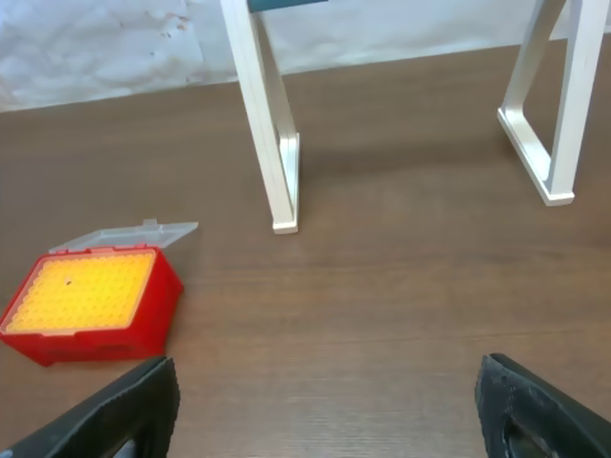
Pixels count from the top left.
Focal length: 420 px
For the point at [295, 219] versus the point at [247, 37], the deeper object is the point at [295, 219].
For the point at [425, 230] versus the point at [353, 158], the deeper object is the point at [353, 158].
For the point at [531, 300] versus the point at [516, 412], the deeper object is the point at [531, 300].
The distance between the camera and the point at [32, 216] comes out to 21.4 inches.
